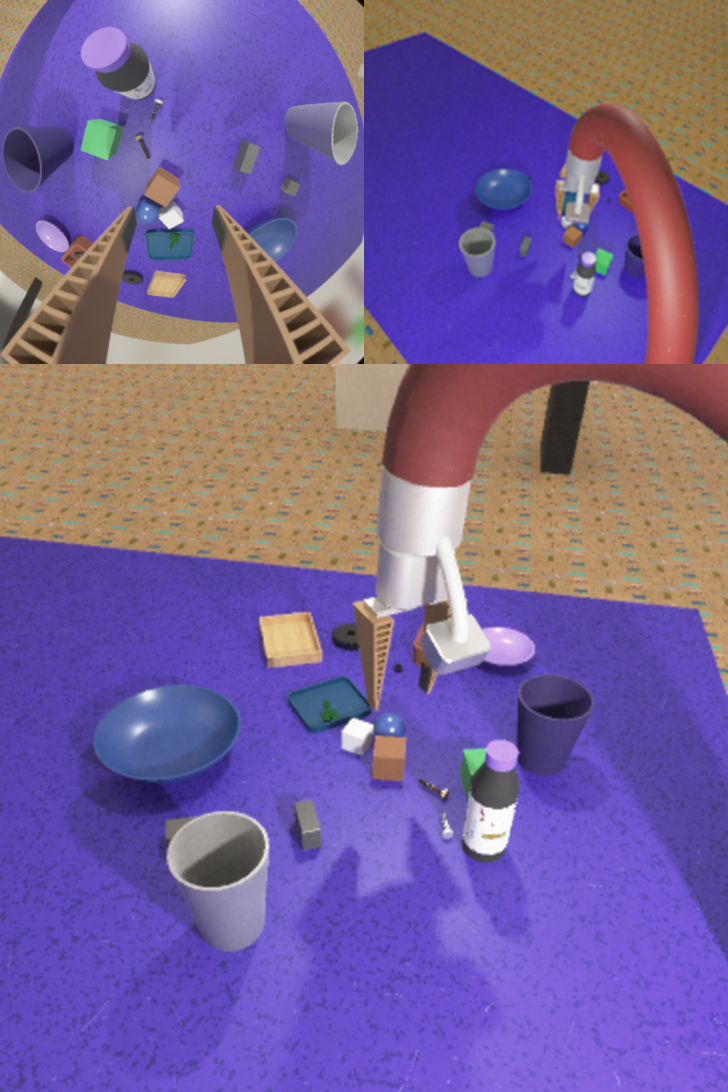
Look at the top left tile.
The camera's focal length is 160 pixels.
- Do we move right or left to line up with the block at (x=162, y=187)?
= left
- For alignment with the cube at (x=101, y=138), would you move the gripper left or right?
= left
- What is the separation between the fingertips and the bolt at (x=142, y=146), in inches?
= 5.5
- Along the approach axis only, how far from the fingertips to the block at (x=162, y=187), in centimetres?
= 10.2
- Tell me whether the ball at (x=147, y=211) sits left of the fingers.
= yes
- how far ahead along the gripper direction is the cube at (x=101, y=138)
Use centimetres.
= 9.2
